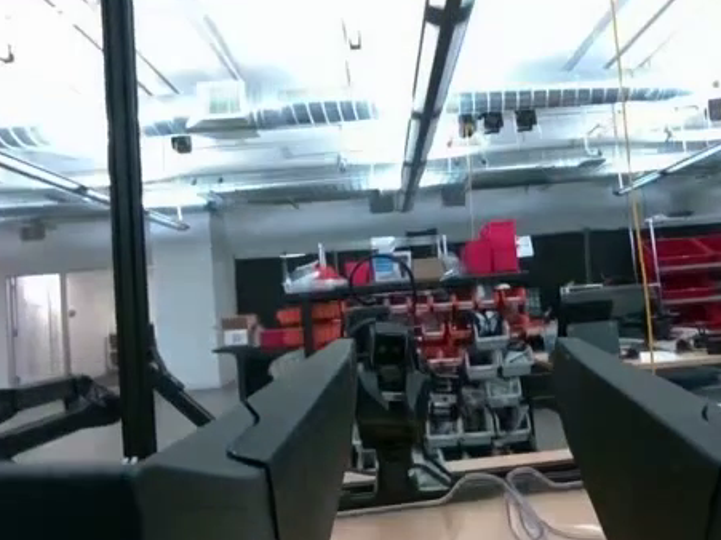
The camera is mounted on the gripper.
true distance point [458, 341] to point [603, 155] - 3.12 m.
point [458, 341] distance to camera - 2.32 m.
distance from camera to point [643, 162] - 4.55 m.
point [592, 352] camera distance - 0.09 m.
